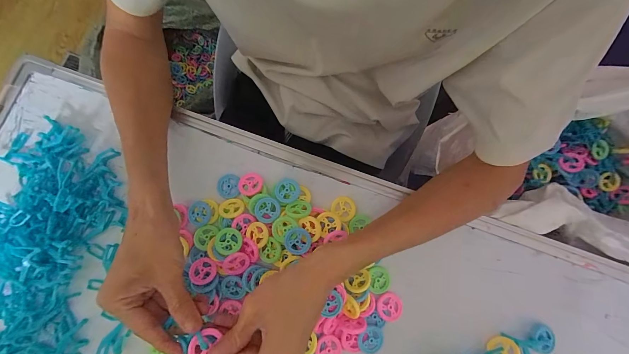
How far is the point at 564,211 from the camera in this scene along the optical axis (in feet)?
1.015

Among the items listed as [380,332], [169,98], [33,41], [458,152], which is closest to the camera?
[380,332]

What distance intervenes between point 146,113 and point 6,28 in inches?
45.13

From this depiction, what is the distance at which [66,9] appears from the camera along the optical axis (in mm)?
938

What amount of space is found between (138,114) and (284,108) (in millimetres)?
201

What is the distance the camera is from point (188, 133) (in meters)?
0.353

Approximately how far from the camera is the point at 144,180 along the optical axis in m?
0.261

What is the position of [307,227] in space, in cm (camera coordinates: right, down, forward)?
(-0.8, 5.8, 30.9)

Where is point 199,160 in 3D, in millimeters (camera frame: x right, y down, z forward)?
(-145, -21, 345)

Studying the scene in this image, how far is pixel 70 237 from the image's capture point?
12.43 inches

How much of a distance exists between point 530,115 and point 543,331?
9.66 inches

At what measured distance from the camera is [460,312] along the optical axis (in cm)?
32.7

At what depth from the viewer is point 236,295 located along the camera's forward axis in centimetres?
31.3

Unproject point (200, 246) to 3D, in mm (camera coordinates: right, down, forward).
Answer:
(-135, 82, 322)

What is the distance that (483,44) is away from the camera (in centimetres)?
22.3

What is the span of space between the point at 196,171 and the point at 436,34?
30.9cm

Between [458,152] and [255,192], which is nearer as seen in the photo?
[255,192]

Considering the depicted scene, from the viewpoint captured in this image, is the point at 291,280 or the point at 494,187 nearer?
the point at 291,280

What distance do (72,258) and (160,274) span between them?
15.4 centimetres

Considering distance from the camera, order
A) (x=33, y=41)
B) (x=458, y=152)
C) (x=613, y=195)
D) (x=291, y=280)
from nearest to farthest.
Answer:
1. (x=291, y=280)
2. (x=458, y=152)
3. (x=613, y=195)
4. (x=33, y=41)

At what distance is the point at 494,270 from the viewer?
1.069 feet

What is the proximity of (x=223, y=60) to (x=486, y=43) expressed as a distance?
0.459 meters

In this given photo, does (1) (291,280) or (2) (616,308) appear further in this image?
(2) (616,308)
